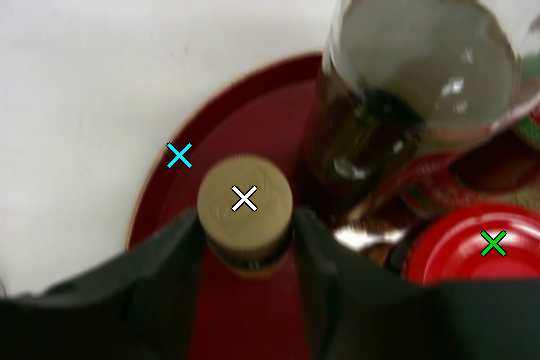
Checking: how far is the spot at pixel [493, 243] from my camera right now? 127 mm
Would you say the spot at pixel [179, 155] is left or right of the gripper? Left
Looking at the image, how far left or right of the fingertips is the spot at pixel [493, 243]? Right by 81 mm
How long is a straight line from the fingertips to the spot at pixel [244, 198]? 38 mm
